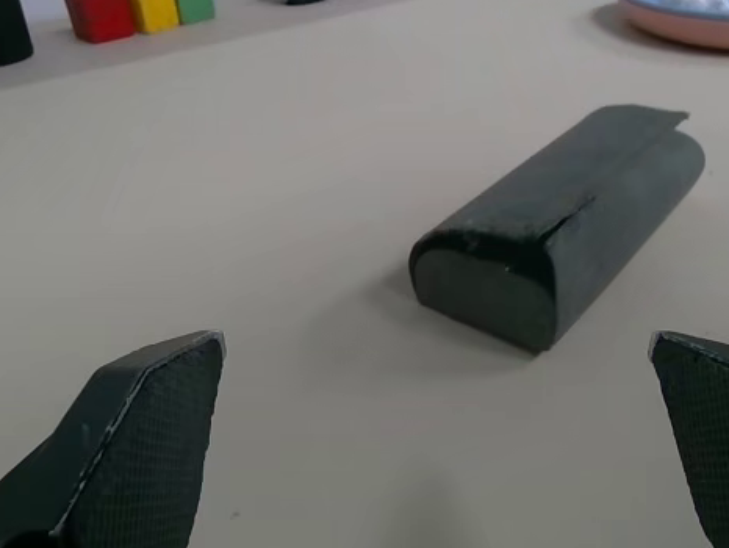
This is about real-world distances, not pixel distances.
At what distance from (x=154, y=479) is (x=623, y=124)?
0.271 metres

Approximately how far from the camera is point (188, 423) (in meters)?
0.086

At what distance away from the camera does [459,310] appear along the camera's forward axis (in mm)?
218

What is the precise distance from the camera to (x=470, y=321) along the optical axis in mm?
217

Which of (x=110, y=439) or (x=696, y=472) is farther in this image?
(x=696, y=472)

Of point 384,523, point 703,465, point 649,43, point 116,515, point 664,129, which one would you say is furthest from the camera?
point 649,43

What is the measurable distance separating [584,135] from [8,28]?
48.3 cm

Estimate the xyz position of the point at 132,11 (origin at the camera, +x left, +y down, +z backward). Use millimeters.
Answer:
(214, -242, -582)

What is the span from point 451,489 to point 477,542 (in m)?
0.017

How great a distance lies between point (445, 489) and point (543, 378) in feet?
0.182

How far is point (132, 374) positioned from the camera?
0.074 m

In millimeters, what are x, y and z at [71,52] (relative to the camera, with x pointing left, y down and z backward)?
(257, -194, -552)

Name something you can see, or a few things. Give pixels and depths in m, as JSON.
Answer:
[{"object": "case", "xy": [560, 232], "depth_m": 0.197}]

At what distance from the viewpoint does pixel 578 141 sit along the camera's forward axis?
0.886ft

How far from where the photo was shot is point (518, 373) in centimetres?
19.8

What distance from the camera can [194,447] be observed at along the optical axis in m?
0.087

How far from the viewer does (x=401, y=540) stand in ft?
0.486

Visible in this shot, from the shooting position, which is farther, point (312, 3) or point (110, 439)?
point (312, 3)
